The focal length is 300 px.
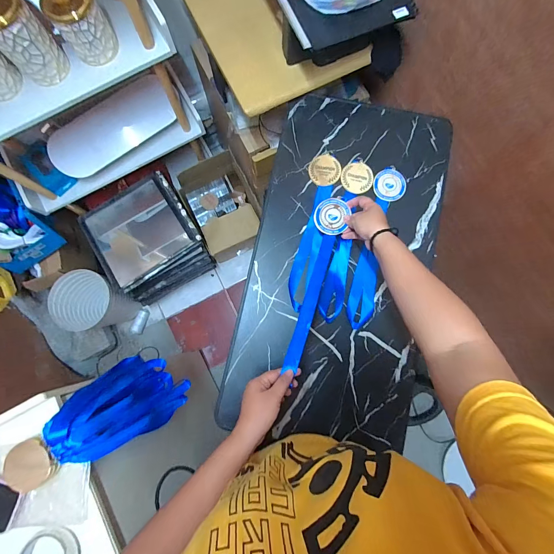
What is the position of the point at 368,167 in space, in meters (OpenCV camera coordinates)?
(0.212, -0.255, 0.692)

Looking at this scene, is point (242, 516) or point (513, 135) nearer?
point (242, 516)

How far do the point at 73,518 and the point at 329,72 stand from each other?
102.7 cm

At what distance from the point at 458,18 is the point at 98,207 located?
123.4cm

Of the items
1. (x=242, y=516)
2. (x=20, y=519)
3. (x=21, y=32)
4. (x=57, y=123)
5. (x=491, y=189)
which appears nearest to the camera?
(x=242, y=516)

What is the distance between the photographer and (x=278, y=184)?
697mm

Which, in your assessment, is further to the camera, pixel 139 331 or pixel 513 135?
pixel 139 331

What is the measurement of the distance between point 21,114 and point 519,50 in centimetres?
108.8

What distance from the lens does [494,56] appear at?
57.7cm

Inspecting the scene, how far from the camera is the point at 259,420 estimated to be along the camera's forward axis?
0.432m

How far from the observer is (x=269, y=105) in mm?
700

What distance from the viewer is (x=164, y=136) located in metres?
1.208

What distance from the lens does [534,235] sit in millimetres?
694

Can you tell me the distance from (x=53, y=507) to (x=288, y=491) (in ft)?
1.513

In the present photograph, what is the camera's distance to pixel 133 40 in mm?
726

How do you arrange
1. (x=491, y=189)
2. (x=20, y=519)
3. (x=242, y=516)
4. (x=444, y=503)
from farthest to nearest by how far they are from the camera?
(x=491, y=189) → (x=20, y=519) → (x=242, y=516) → (x=444, y=503)

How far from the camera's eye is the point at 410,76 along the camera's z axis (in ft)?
2.499

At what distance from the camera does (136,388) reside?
645 millimetres

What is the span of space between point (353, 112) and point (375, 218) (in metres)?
0.341

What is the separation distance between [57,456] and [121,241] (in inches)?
48.45

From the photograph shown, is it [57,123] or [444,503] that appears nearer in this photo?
[444,503]

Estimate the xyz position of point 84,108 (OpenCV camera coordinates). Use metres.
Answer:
(-0.656, -0.576, 1.014)

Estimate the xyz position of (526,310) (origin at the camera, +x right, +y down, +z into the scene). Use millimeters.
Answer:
(669, 89, 796)
